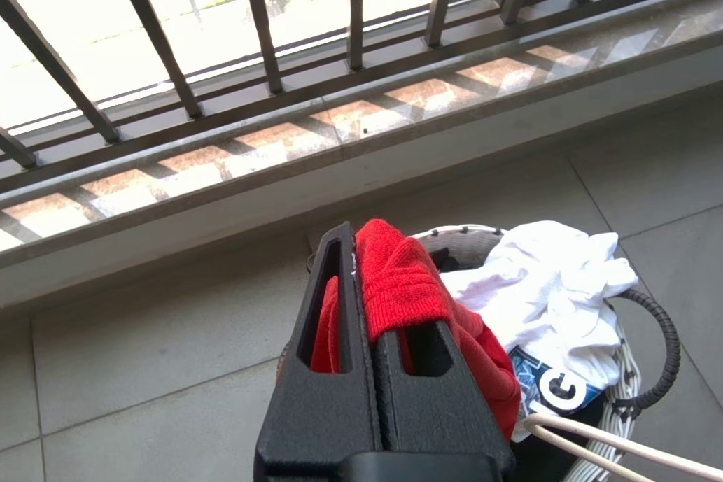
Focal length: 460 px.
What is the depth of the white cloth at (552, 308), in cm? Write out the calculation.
True size ≈ 21.2 cm
Edge pixels: (517, 227), (592, 398)
Size in pixels = √((592 - 517)² + (398 - 227)²) = 187 px
Depth = focal length · true size / size in pixels = 460 · 21.2 / 187 = 52.1 cm
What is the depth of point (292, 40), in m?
0.665
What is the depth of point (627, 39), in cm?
74.5
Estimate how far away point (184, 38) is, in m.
0.610
